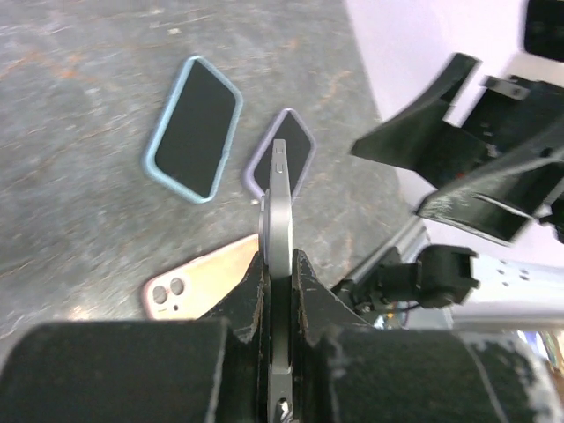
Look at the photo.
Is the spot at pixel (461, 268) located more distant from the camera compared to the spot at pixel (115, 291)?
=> Yes.
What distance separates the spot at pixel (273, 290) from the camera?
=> About 10.3 cm.
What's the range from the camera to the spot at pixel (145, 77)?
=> About 32.7 cm.
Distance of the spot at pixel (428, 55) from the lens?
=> About 70.6 cm.
